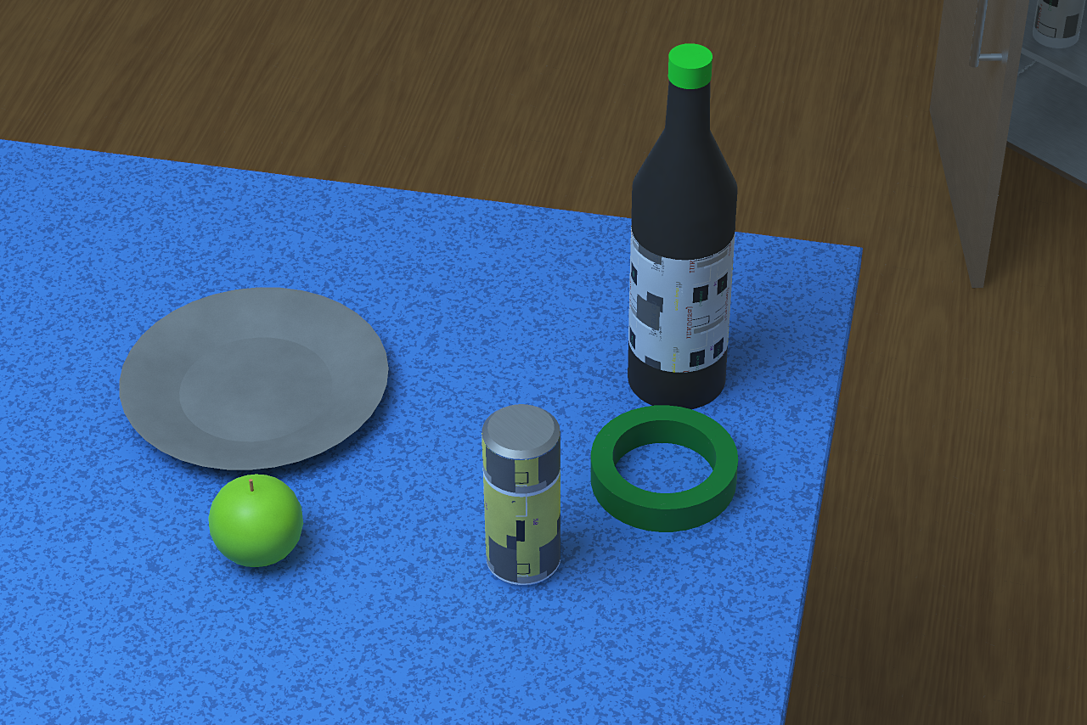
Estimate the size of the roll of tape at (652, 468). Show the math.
Real span: about 10.6 cm
Endpoints: (591, 468), (737, 468)
Apparent span = 737 - 591 = 146 px
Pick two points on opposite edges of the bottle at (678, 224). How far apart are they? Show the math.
Real span: about 7.5 cm
Endpoints: (631, 222), (735, 228)
Apparent span = sqrt((735 - 631)^2 + (228 - 222)^2) = 104 px
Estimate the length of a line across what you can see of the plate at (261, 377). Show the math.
Real span: about 20.4 cm
Endpoints: (120, 393), (387, 363)
Apparent span = sqrt((387 - 120)^2 + (393 - 363)^2) = 269 px
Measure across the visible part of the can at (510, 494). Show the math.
Real span: about 5.2 cm
Endpoints: (484, 494), (560, 494)
Apparent span = 560 - 484 = 76 px
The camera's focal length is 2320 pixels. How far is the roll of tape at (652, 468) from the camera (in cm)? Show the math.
Depth = focal length * real span / apparent span = 2320 * 10.6 / 146 = 168.4 cm
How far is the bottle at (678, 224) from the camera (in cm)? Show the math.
Depth = focal length * real span / apparent span = 2320 * 7.5 / 104 = 167.3 cm
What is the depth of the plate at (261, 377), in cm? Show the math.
Depth = focal length * real span / apparent span = 2320 * 20.4 / 269 = 175.9 cm
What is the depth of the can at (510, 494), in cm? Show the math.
Depth = focal length * real span / apparent span = 2320 * 5.2 / 76 = 158.7 cm
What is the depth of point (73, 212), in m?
1.949
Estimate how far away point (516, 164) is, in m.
3.001
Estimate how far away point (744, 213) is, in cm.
292.3
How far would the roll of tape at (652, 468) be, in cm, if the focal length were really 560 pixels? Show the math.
Depth = focal length * real span / apparent span = 560 * 10.6 / 146 = 40.7 cm
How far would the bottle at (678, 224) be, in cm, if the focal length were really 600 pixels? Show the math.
Depth = focal length * real span / apparent span = 600 * 7.5 / 104 = 43.3 cm
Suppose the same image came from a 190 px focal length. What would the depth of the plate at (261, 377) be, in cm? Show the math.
Depth = focal length * real span / apparent span = 190 * 20.4 / 269 = 14.4 cm
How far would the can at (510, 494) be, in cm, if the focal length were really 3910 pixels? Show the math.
Depth = focal length * real span / apparent span = 3910 * 5.2 / 76 = 267.5 cm
